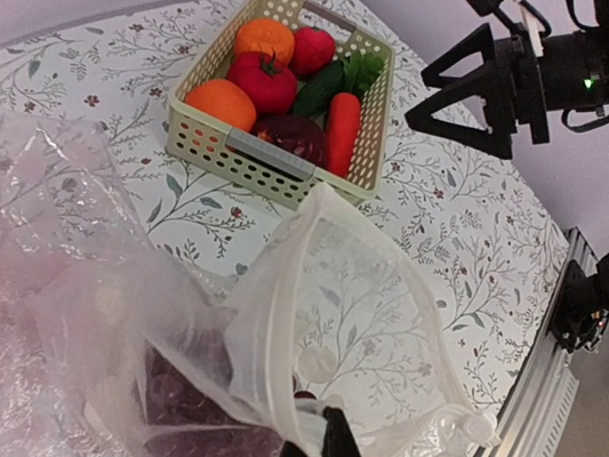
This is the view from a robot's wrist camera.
the surface at [5, 339] distance from viewpoint:
9 inches
the surface at [590, 295] vs the surface at [227, 282] nearer:
The surface at [227, 282]
the surface at [80, 129] z-depth:
14 inches
direct distance the surface at [227, 282]–the surface at [591, 194]:
28 inches
depth to the surface at [591, 194]:
25 inches
